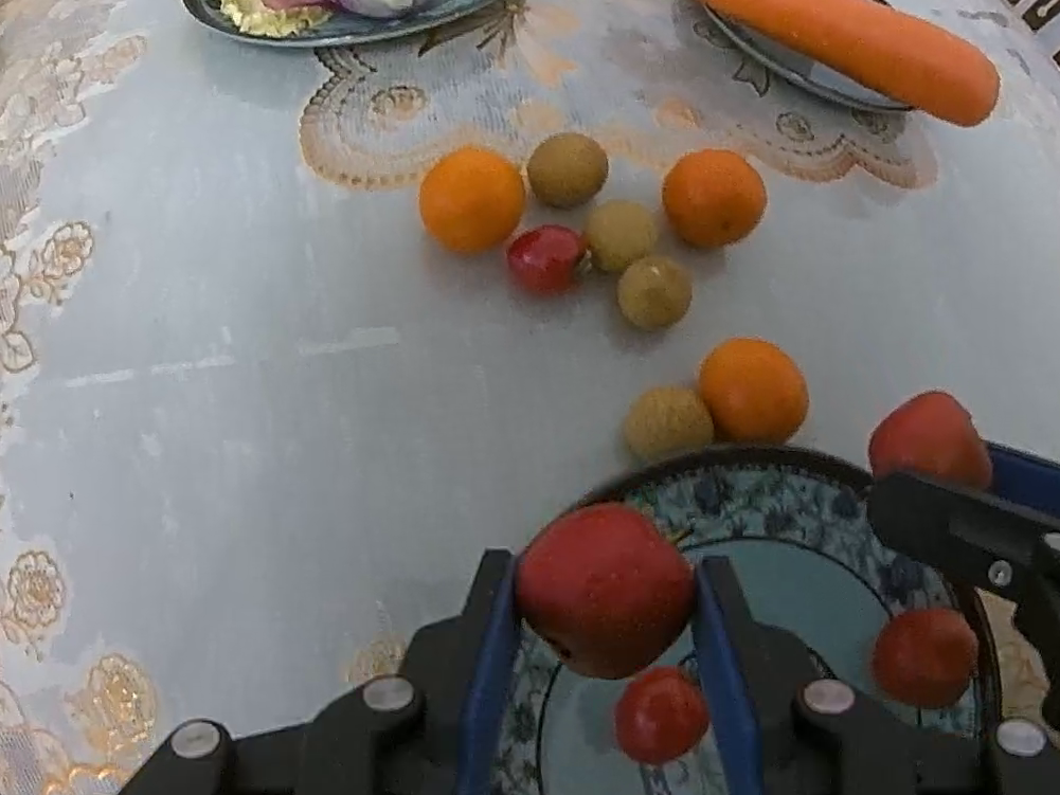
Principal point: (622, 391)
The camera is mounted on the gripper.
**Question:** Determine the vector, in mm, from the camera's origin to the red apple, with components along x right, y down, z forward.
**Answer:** (1, 33, 105)

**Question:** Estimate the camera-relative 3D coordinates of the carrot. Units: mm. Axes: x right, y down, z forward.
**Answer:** (100, -168, 241)

